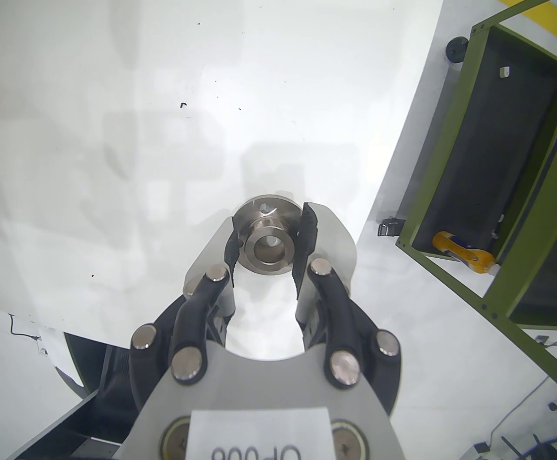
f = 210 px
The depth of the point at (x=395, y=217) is 75.5 cm.
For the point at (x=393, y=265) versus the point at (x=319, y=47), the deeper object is the point at (x=393, y=265).
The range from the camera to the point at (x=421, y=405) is 114.2 cm.
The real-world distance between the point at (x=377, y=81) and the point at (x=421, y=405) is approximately 177.9 cm.
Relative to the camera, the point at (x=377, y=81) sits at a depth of 11.0 cm.
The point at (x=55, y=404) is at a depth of 113.9 cm.
